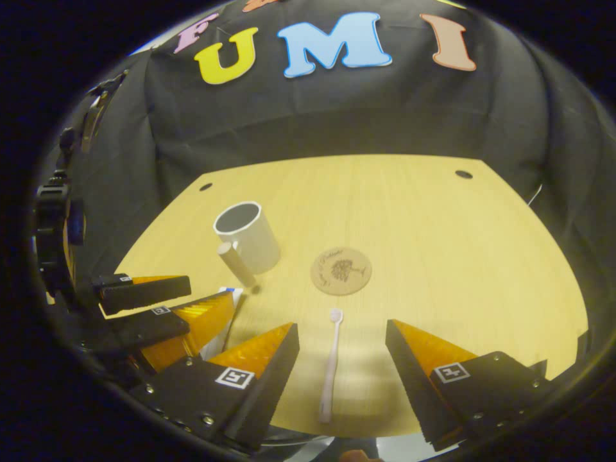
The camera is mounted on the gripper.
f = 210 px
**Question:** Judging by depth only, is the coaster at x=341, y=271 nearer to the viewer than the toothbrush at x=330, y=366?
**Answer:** no

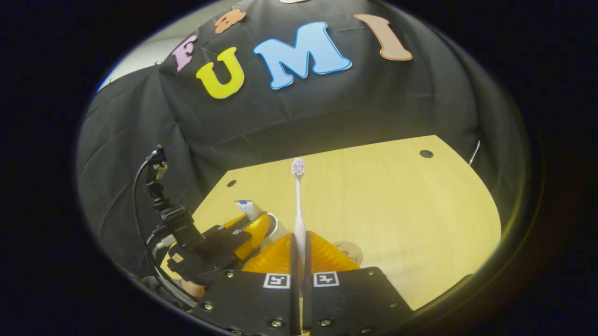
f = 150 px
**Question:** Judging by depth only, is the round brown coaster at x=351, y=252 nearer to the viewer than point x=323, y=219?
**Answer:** yes

